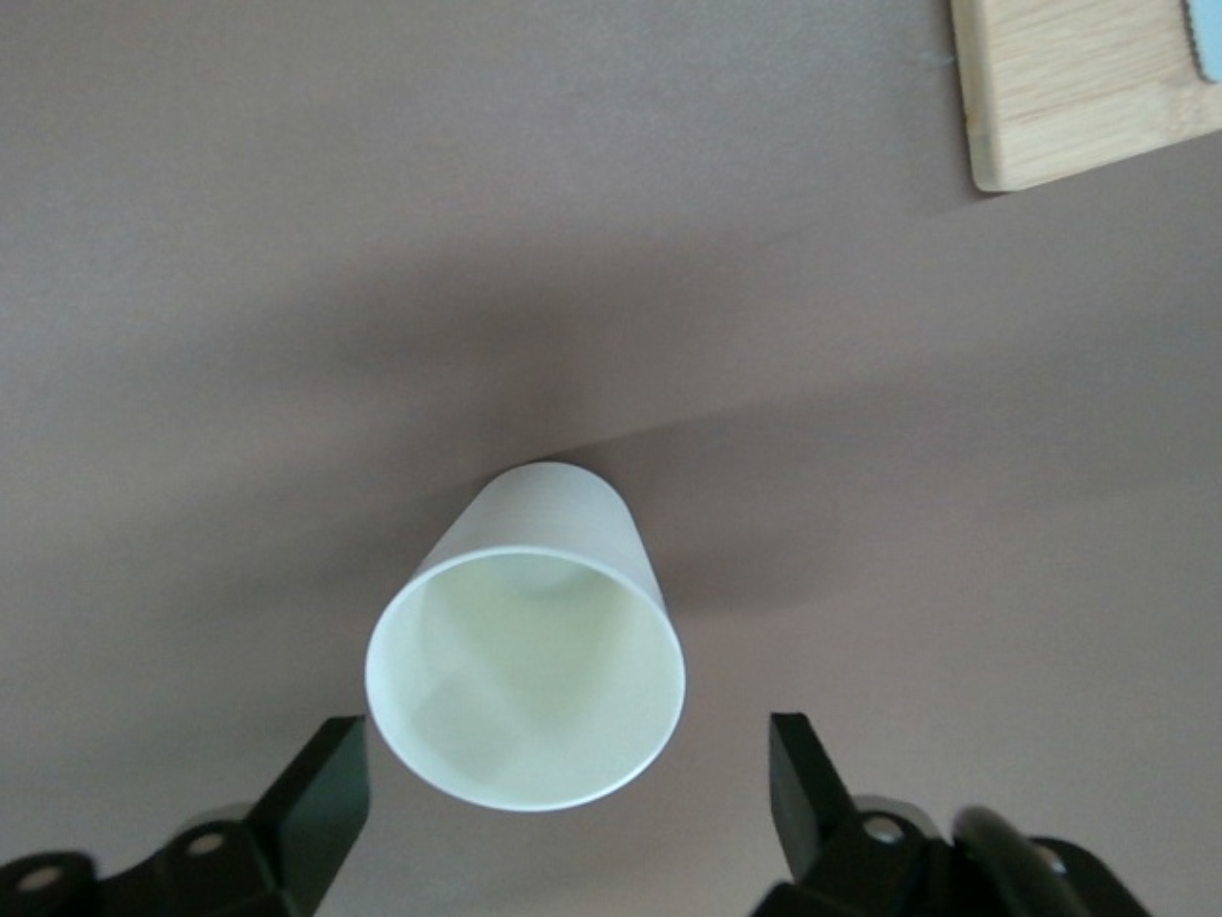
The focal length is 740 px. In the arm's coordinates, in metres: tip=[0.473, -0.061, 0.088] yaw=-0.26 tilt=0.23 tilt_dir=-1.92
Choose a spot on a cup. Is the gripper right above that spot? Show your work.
Cup: at (524, 663)
Where the gripper would land: (585, 543)
Error right in the image ≈ -0.018 m
Error up in the image ≈ -0.023 m
Image right, in the arm's axes = (cos(yaw), sin(yaw)) = (cos(-0.26), sin(-0.26)) = (0.966, -0.257)
Image up, in the arm's axes = (-sin(yaw), cos(yaw)) = (0.257, 0.966)
Move = error right × image right + error up × image up = -0.018 × (0.966, -0.257) + (-0.023) × (0.257, 0.966) = (-0.023, -0.018) m
Goal = tip + move = (0.473, -0.061) + (-0.023, -0.018) = (0.450, -0.079) m
Length of the move = √((-0.023)² + (-0.018)²) = 0.029 m
Lined up (within 0.02 m)? 0.029 ≥ 0.02, so no
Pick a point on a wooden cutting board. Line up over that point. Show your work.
Wooden cutting board: at (1075, 85)
Where the gripper would land: (585, 543)
Error right in the image ≈ 0.132 m
Error up in the image ≈ 0.138 m
Image right, in the arm's axes = (cos(yaw), sin(yaw)) = (cos(-0.26), sin(-0.26)) = (0.966, -0.257)
Image up, in the arm's axes = (-sin(yaw), cos(yaw)) = (0.257, 0.966)
Move = error right × image right + error up × image up = 0.132 × (0.966, -0.257) + 0.138 × (0.257, 0.966) = (0.163, 0.099) m
Goal = tip + move = (0.473, -0.061) + (0.163, 0.099) = (0.636, 0.038) m
Length of the move = √(0.163² + 0.099²) = 0.191 m
Lined up before moving (within 0.02 m)? 0.191 ≥ 0.02, so no
